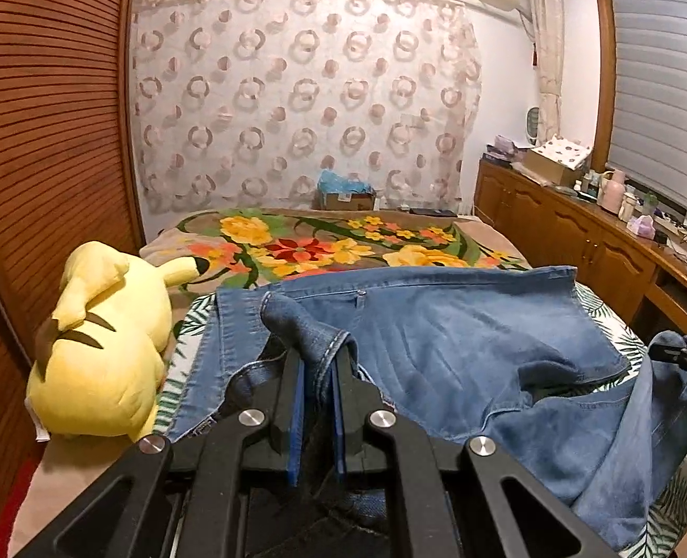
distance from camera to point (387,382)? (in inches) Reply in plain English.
From the lens, point (387,382) is about 10.8 inches away.
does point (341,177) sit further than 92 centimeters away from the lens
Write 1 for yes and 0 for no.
1
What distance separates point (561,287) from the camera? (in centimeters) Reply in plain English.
The estimated depth of point (561,287) from the camera is 42.3 centimeters.
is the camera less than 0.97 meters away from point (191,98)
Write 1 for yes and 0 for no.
0
